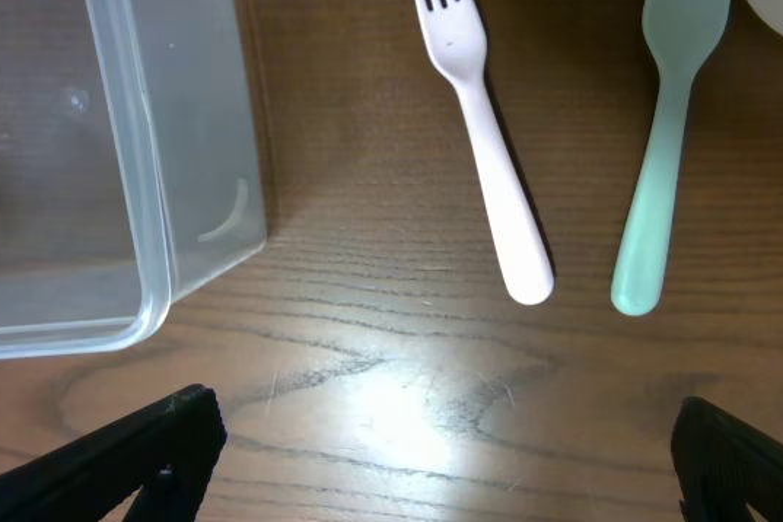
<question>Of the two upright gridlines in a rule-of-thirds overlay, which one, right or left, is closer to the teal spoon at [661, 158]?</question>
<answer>right</answer>
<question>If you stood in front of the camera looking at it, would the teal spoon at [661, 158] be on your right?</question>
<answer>no</answer>
